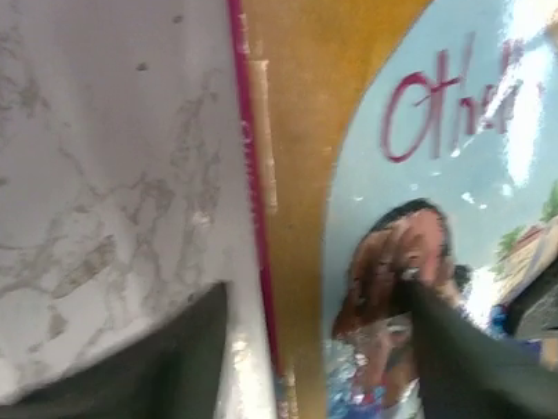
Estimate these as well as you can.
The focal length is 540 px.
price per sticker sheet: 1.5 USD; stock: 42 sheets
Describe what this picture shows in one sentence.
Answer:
A close-up shows part of a glossy, book-like item with an orange border, a pale blue area with reddish lettering and a picture of a person, beside a pale, marble-patterned surface, with blurry dark gripper fingers at the bottom.
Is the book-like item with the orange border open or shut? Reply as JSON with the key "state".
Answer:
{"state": "shut"}
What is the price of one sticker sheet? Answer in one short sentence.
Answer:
One sticker sheet costs 1.5 USD.
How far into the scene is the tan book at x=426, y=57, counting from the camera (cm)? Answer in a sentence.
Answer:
I'd say 12 cm.
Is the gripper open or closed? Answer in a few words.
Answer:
It is open.
